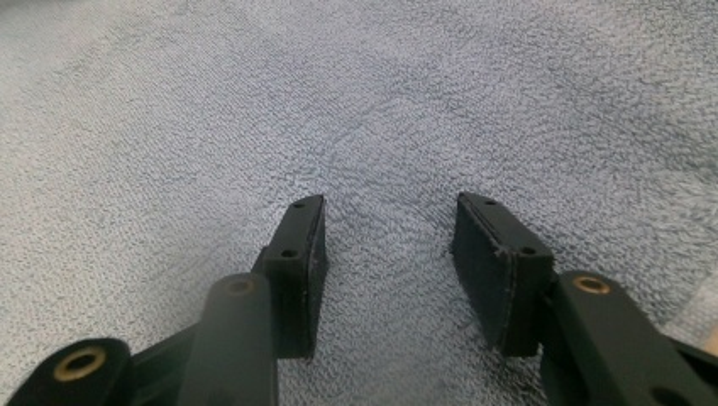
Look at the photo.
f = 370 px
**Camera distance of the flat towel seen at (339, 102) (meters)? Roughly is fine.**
I'd estimate 0.16 meters.

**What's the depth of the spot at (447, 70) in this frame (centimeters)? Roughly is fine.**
That's 16 centimeters.

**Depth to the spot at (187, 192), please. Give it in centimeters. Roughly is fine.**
Maybe 14 centimeters.

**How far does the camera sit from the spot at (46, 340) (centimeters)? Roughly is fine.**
12 centimeters or so.

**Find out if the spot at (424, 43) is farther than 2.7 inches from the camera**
Yep.

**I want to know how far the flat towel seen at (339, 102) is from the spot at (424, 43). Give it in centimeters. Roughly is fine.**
~5 centimeters

